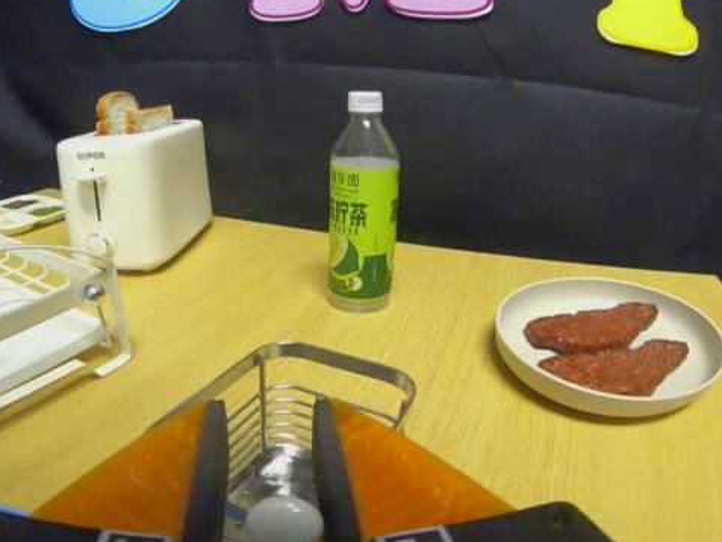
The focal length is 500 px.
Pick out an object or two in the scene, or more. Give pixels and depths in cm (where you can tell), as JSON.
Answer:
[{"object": "spoon", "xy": [282, 523]}, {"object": "wooden table", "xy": [718, 488]}, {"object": "green-labelled bottle", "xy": [364, 203], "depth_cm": 40.1}, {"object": "wire basket", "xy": [339, 374]}, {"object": "white toaster", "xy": [135, 193], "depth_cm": 45.7}]

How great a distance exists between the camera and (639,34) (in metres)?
0.51

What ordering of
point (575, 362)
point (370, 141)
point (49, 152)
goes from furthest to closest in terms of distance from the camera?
1. point (49, 152)
2. point (370, 141)
3. point (575, 362)

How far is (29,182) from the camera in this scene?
35.22 inches

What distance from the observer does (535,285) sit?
1.388 ft

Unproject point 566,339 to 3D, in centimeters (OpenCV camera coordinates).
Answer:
(16.1, 6.5, 36.1)

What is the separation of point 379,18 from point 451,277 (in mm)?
403

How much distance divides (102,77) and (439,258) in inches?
26.60

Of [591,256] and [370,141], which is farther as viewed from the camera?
[591,256]

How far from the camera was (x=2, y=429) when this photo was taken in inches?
9.96

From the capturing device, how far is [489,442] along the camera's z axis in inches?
11.20

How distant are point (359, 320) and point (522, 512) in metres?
0.36

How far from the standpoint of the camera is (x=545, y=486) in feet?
0.80

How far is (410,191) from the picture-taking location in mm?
683

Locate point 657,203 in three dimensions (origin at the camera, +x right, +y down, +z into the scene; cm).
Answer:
(42.3, -8.9, 60.4)

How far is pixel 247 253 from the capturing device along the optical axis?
57.6 cm

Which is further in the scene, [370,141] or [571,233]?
[571,233]

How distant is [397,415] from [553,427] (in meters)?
0.10
